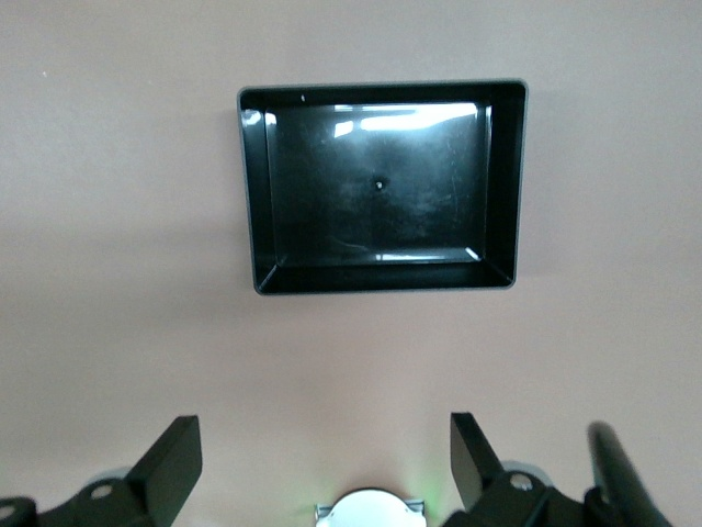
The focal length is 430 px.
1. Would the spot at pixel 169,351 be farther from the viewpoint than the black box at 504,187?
yes
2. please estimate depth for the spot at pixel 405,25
approx. 21.0 in
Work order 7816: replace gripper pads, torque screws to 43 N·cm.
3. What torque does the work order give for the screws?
43 N·cm
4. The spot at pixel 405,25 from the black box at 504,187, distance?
approx. 9.5 in
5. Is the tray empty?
Yes, it's empty
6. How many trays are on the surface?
One
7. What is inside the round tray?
The tray is rectangular, not round, and there is nothing inside it.
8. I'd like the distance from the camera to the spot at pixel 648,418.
approx. 26.5 in
